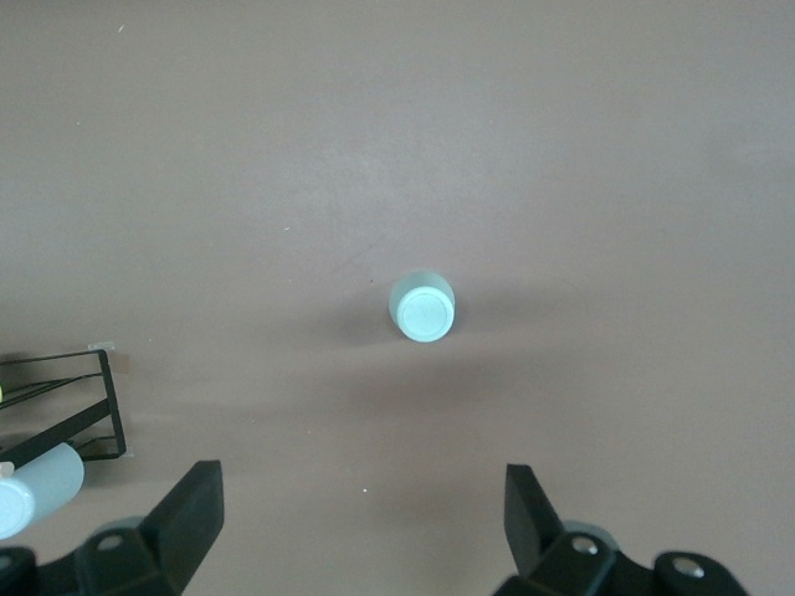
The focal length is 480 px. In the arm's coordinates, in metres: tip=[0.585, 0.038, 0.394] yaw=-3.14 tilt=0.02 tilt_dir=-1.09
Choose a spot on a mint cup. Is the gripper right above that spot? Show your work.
Mint cup: at (422, 309)
Where the gripper would land: (390, 317)
Error right in the image ~ 0.033 m
Error up in the image ~ 0.019 m
Image right, in the arm's axes = (cos(yaw), sin(yaw)) = (cos(-3.14), sin(-3.14)) = (-1.000, -0.002)
Image up, in the arm's axes = (-sin(yaw), cos(yaw)) = (0.002, -1.000)
Move = error right * image right + error up * image up = 0.033 * (-1.000, -0.002) + 0.019 * (0.002, -1.000) = (-0.033, -0.019) m
Goal = tip + move = (0.585, 0.038) + (-0.033, -0.019) = (0.552, 0.019) m
Distance to move = sqrt((-0.033)**2 + (-0.019)**2) = 0.038 m
Lined up (within 0.02 m)? 0.038 >= 0.02, so no
